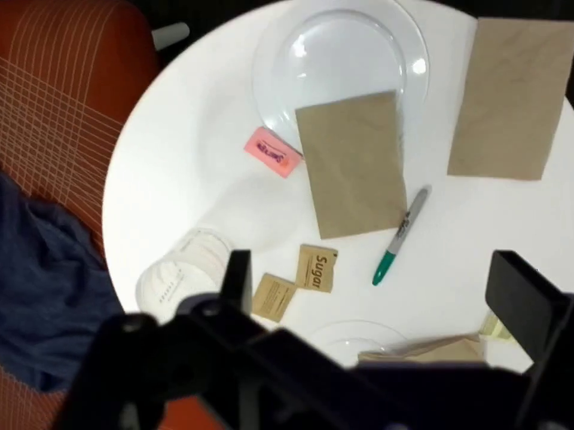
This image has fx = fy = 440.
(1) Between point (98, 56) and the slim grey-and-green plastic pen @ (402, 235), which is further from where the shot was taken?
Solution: Point (98, 56) is farther.
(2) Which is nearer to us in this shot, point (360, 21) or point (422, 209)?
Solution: Point (360, 21), it seems.
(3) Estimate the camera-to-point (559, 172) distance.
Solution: It's about 0.492 m away.
